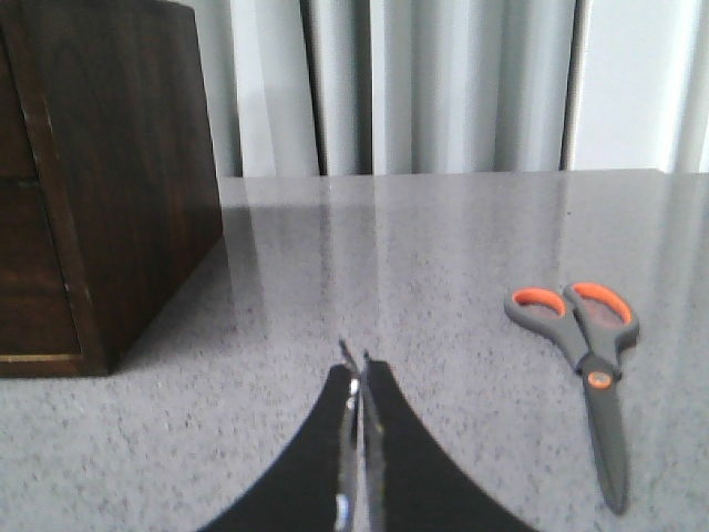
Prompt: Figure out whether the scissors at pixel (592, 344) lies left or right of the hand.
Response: Right, as far as I can tell.

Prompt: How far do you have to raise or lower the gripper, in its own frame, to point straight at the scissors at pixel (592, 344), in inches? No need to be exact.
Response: Move the gripper 3 in down.

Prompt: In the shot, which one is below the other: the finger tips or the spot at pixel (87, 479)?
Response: The spot at pixel (87, 479) appears below the finger tips in the shot.

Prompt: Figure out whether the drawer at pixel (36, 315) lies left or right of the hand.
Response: Left, as far as I can tell.

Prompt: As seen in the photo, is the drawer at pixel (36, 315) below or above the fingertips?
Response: In the photo, the drawer at pixel (36, 315) is above the fingertips.

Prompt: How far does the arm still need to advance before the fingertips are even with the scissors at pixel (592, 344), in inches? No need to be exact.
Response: It's 7 in.

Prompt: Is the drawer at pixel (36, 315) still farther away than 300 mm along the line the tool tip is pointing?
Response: no

